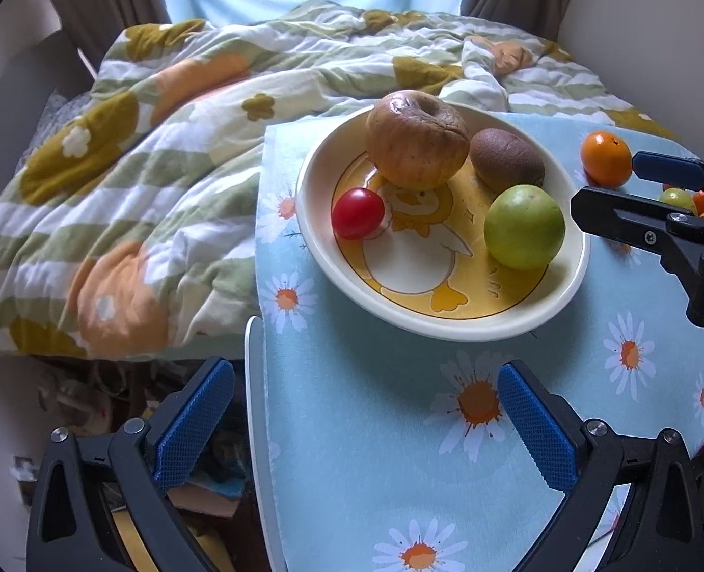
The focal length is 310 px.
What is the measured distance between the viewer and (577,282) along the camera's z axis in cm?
15.1

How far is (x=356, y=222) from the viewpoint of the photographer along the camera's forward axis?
0.611ft

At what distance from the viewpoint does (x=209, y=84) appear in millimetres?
555

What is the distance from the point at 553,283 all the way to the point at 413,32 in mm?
962

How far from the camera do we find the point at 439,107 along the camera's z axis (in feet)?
0.587

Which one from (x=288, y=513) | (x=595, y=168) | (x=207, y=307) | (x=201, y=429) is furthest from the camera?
(x=207, y=307)

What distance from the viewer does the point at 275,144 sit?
25.7cm

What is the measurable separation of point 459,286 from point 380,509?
141mm

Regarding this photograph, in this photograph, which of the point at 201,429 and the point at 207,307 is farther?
the point at 207,307

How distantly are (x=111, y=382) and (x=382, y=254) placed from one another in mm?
906

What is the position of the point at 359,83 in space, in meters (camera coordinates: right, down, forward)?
(0.011, -0.424, 0.561)

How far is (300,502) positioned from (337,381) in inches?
3.00

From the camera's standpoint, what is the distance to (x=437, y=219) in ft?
0.680

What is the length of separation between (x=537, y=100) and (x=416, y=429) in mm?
814

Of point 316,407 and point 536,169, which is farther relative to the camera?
point 536,169

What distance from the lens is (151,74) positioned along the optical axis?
56.4cm

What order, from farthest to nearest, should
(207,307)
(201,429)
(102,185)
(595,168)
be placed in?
(102,185) → (207,307) → (595,168) → (201,429)

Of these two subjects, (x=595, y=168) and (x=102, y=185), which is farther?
(x=102, y=185)

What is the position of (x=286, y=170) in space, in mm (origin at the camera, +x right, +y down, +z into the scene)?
(-55, -94, 242)

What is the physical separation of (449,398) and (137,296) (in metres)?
0.467

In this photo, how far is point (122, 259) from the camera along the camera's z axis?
443 millimetres

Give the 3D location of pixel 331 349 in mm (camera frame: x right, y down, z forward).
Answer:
(-12, 37, 180)

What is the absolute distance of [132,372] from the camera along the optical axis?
64.8cm
